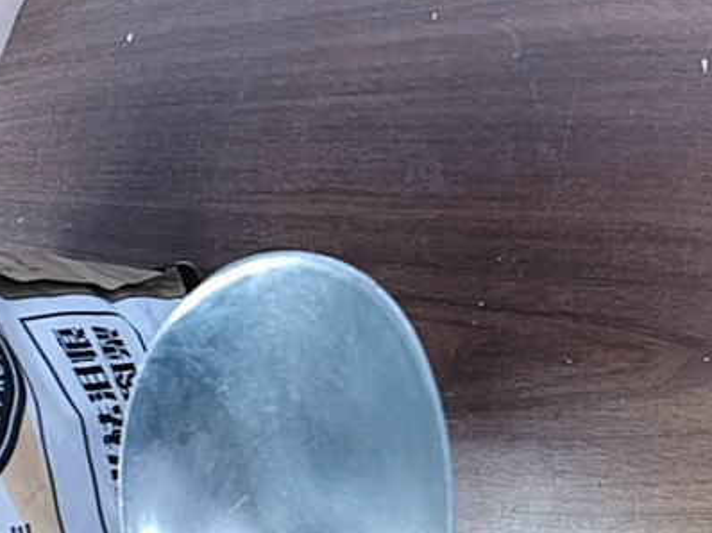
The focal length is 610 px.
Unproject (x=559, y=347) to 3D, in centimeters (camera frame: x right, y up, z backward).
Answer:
(6.8, -2.8, -19.7)

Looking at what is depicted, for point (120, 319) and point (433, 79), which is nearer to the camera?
point (120, 319)

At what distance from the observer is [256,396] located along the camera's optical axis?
0.421 ft

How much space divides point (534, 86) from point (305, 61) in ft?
0.313

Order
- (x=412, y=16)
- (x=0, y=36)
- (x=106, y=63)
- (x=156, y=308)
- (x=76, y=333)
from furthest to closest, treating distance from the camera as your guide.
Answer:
(x=0, y=36)
(x=106, y=63)
(x=412, y=16)
(x=156, y=308)
(x=76, y=333)

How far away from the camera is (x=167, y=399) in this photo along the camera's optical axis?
0.441 ft

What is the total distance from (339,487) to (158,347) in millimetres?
50

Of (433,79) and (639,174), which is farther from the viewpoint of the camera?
(433,79)

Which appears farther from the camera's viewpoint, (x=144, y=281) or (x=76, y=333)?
(x=144, y=281)

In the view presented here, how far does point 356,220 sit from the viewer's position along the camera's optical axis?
0.227m

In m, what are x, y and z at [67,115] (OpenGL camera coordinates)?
(-0.156, 0.078, -0.294)

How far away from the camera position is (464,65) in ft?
0.721

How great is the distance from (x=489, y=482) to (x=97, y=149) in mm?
233

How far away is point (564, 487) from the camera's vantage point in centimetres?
19.0

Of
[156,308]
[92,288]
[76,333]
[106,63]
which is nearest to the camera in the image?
[76,333]

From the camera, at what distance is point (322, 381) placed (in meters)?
0.119

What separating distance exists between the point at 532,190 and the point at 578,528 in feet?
0.395

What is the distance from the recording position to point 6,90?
0.319 metres

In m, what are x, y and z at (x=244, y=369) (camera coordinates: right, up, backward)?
(-0.024, -0.022, -0.128)

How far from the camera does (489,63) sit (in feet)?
0.710

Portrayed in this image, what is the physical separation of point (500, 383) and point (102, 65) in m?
0.248

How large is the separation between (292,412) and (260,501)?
0.082 ft

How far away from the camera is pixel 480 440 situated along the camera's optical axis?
0.202 metres
